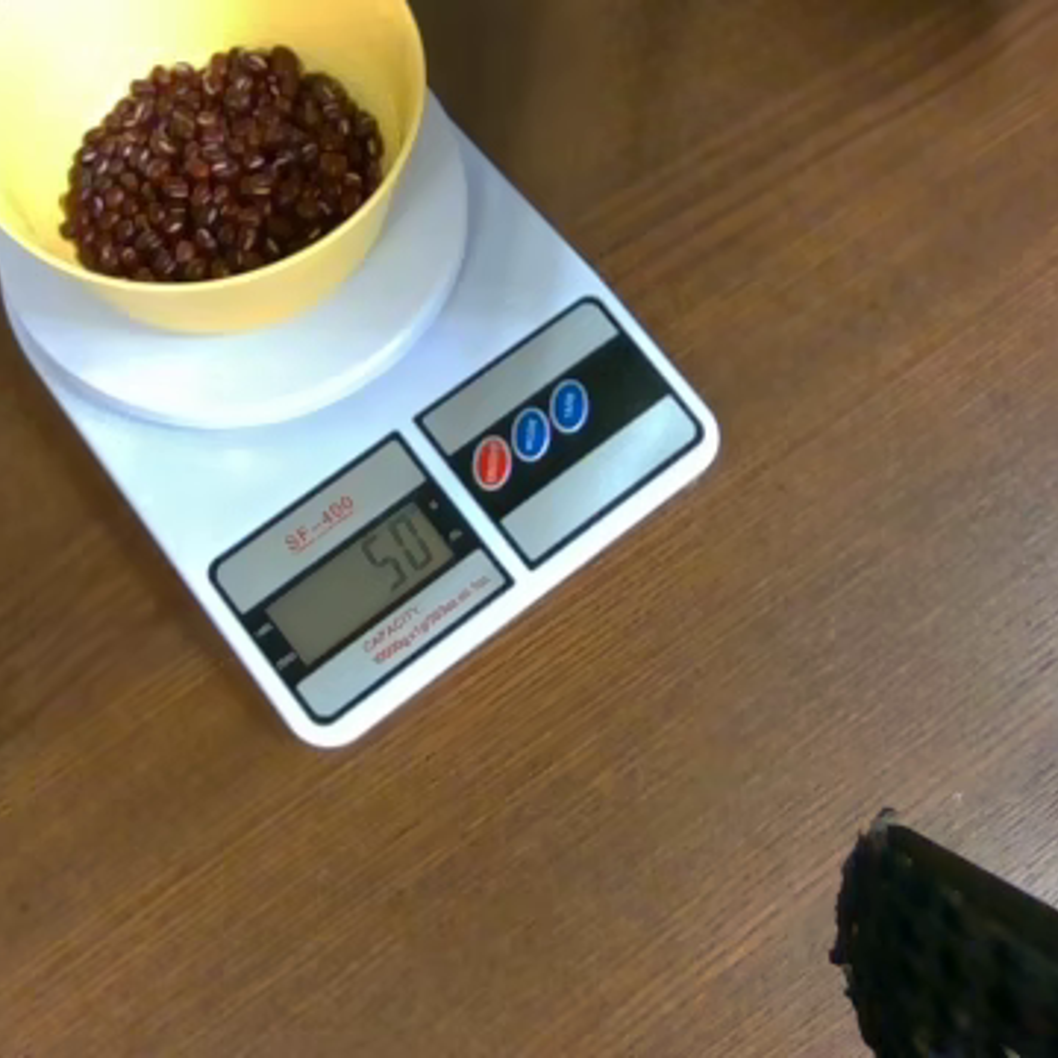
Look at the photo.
**Question:** If a hand at the photo's centre reaches for the pale-yellow bowl at (54, 57), does it go left or right?
**Answer:** Left.

**Question:** Is there more horizontal room between the pale-yellow bowl at (54, 57) and the left edge of the photo than between it and the right edge?
**Answer:** No.

